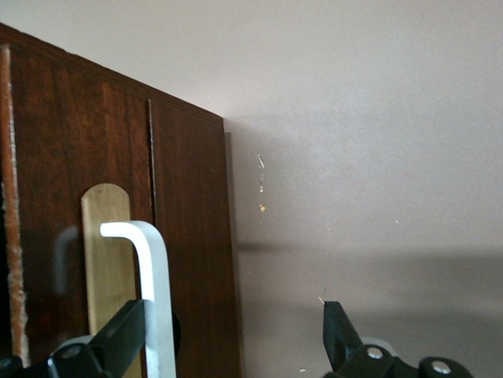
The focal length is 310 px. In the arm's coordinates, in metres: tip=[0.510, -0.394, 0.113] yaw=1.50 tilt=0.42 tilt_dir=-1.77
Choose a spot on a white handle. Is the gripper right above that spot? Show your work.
White handle: pixel (144, 235)
Going straight down, the gripper lands at: (298, 255)
Offset right in the picture ~ -0.031 m
Offset up in the picture ~ 0.043 m
Picture right, in the arm's axes = (cos(yaw), sin(yaw)) = (cos(1.50), sin(1.50)) = (0.071, 0.997)
Picture up, in the arm's axes = (-sin(yaw), cos(yaw)) = (-0.997, 0.071)
Move = offset right * picture right + offset up * picture up = -0.031 * (0.071, 0.997) + 0.043 * (-0.997, 0.071) = (-0.045, -0.028) m
Goal = tip + move = (0.510, -0.394) + (-0.045, -0.028) = (0.465, -0.422) m
Length of the move = sqrt((-0.045)**2 + (-0.028)**2) = 0.053 m
Lined up (within 0.02 m)? 0.053 >= 0.02, so no
